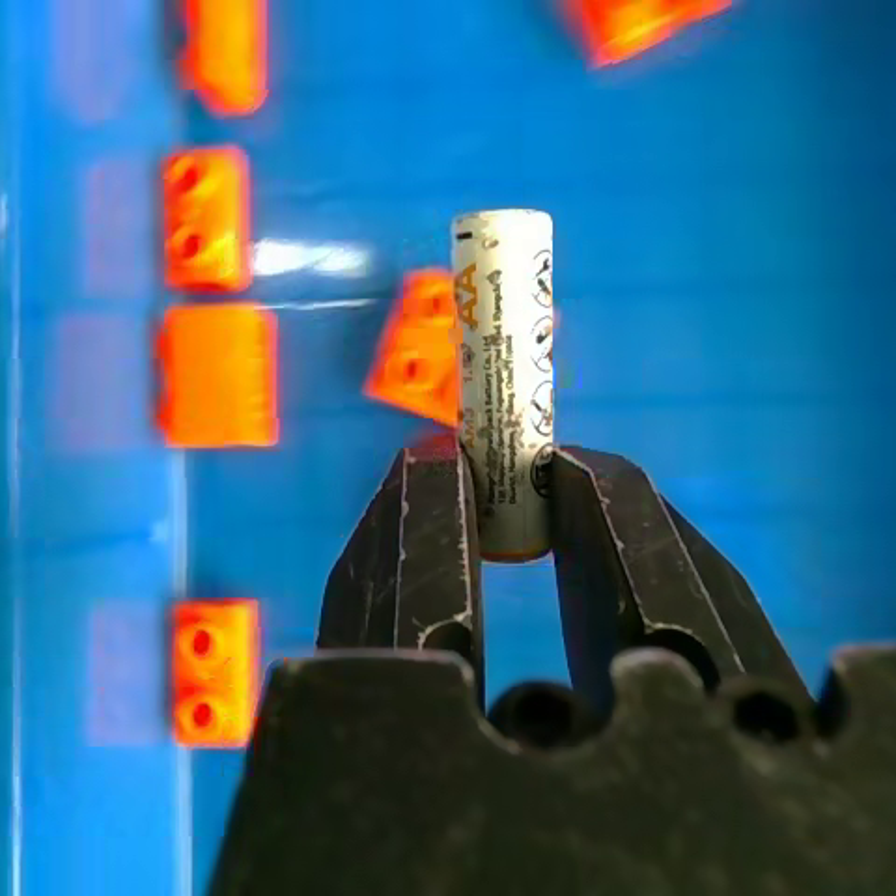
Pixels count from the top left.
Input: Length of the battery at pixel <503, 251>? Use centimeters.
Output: close to 5.0 centimetres
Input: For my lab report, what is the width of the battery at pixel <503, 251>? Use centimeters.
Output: The battery at pixel <503, 251>: about 1.4 centimetres.
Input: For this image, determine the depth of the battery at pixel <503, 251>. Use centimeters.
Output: 10.5 centimetres from the camera.
